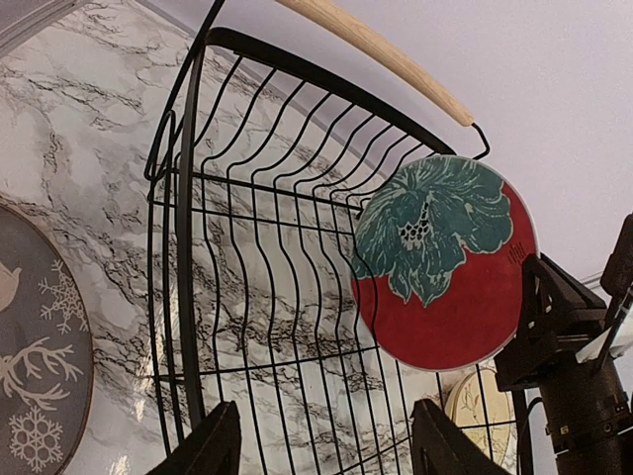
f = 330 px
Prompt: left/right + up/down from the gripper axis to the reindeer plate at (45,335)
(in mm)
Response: 189 mm to the left; 37 mm down

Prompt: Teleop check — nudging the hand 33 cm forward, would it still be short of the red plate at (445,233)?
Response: no

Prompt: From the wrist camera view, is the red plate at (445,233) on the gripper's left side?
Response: no

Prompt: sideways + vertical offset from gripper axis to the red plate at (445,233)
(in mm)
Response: 121 mm to the right; 33 mm down

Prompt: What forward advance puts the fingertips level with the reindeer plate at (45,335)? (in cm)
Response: about 6.2 cm

